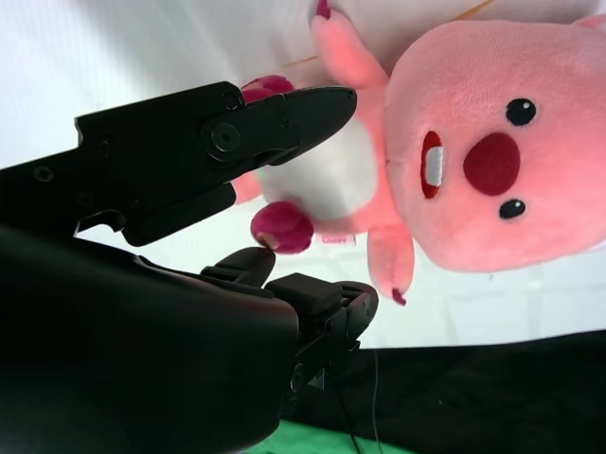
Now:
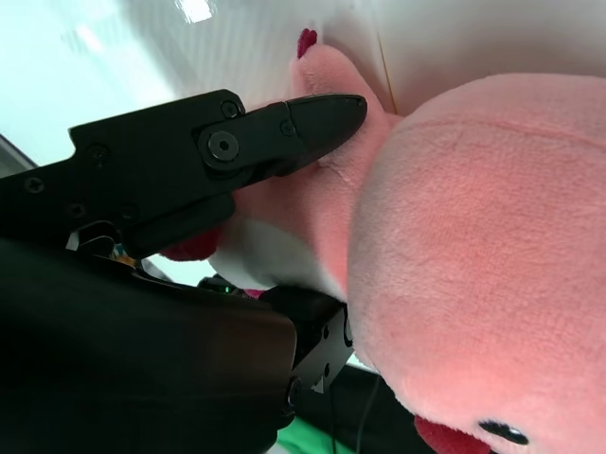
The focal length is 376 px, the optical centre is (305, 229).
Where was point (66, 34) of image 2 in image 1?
hidden
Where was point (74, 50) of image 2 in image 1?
hidden
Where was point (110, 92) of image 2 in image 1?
hidden
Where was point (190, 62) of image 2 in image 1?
hidden
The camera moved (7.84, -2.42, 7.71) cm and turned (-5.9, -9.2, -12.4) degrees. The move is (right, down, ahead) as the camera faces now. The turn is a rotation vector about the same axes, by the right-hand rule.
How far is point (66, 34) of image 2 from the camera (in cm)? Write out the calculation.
In image 1: hidden, so can't triangulate
Estimated depth ≈ 19.5 cm
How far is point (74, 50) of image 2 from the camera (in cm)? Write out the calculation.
In image 1: hidden, so can't triangulate
Estimated depth ≈ 20.3 cm
